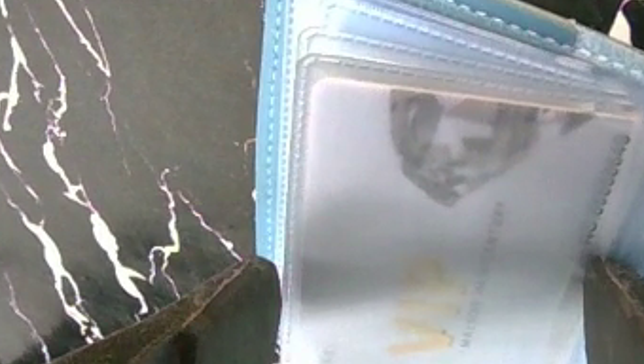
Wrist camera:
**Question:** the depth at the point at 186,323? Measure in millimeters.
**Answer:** ~112 millimeters.

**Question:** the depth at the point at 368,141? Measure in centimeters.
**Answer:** ~13.1 centimeters.

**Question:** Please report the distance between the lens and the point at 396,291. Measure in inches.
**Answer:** ~6.0 inches.

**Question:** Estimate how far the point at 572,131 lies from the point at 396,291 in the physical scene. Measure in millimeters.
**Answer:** ~47 millimeters.

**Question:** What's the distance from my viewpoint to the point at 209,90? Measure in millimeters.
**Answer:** ~188 millimeters.

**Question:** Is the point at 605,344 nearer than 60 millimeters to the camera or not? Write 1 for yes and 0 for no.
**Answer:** 0

